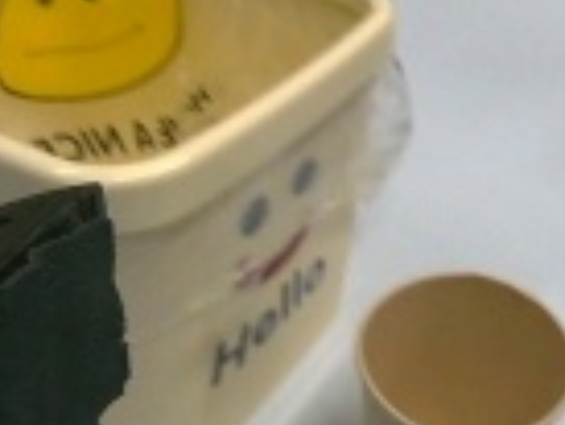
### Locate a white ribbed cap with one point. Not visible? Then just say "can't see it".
can't see it

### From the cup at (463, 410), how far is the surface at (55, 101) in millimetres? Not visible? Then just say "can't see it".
219

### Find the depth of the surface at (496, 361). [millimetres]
324

